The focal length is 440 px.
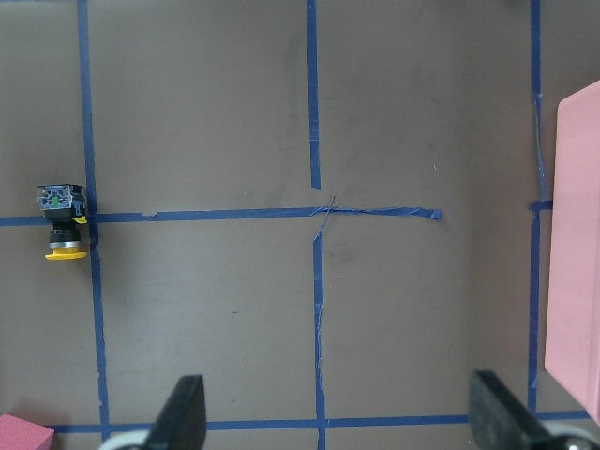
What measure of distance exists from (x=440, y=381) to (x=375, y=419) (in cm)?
8.4

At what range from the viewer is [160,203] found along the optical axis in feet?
1.54

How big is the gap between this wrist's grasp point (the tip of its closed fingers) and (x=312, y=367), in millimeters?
336

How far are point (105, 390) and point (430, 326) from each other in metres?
0.37

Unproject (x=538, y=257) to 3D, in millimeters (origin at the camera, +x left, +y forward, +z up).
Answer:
(-257, 470, -33)

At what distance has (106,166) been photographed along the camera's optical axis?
0.47m

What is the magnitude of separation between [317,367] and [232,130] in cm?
27.5

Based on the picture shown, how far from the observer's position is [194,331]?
1.575 feet

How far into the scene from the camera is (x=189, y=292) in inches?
18.77

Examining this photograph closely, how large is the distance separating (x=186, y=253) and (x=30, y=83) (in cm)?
24.4

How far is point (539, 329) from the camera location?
47.6 centimetres

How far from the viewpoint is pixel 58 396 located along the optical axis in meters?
0.49

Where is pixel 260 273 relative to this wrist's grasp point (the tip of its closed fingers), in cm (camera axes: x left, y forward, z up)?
(5.7, 31.4, 0.7)

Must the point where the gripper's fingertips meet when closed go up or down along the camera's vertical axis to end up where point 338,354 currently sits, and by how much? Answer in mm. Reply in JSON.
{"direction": "down", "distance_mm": 84}

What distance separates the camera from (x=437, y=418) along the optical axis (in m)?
0.48

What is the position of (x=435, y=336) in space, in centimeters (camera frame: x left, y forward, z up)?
(-14.7, 47.8, -12.0)

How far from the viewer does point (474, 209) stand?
18.38 inches

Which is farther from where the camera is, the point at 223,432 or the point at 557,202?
the point at 223,432

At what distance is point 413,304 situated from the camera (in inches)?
18.71

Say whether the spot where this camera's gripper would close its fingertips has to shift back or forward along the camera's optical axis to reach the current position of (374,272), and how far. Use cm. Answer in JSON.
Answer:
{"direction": "forward", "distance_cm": 31.3}

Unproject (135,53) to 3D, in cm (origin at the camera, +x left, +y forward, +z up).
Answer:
(17.4, 45.7, 18.2)

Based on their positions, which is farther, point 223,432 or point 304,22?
point 223,432

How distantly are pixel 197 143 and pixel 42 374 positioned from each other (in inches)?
12.27

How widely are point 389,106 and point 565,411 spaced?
1.281 ft
